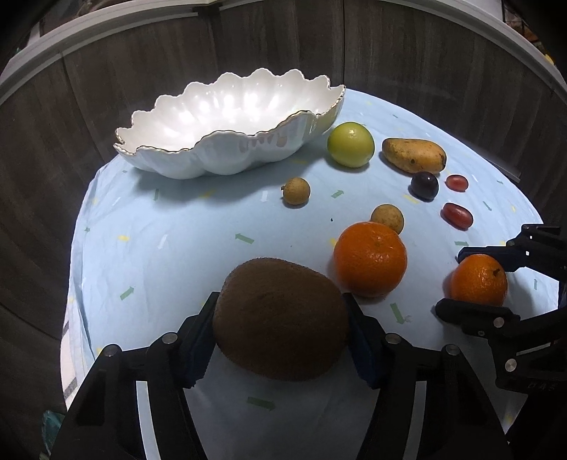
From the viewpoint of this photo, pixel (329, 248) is 15.0 cm away.
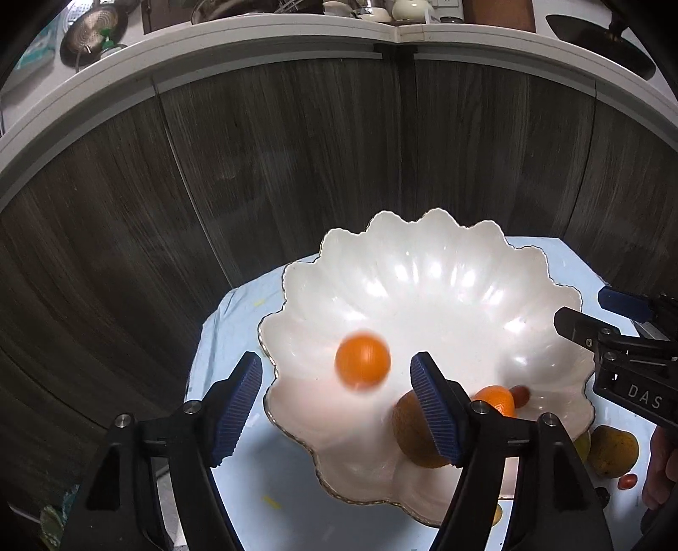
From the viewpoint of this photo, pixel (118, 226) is 22.3 cm away.
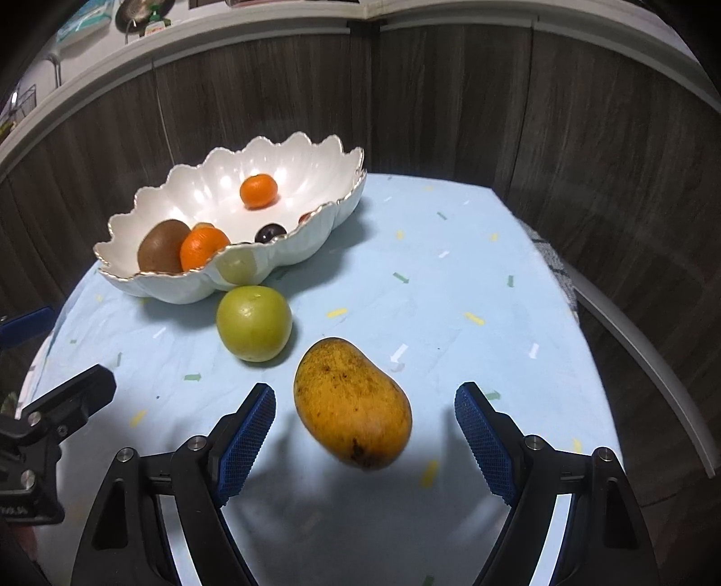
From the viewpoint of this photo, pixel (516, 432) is 7.5 cm away.
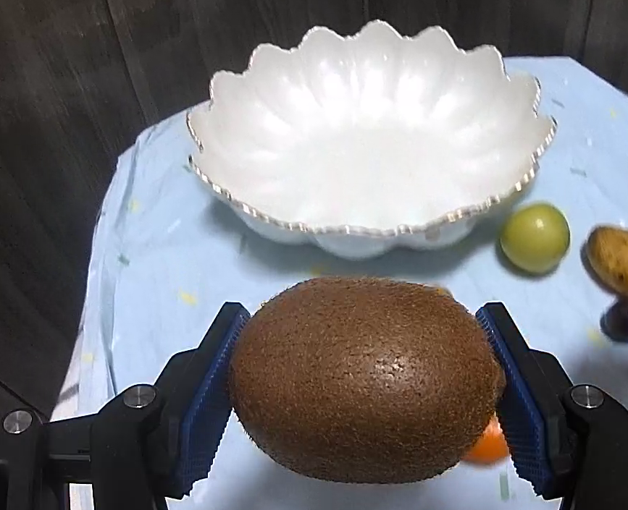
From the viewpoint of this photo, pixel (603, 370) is 22.3 cm away.
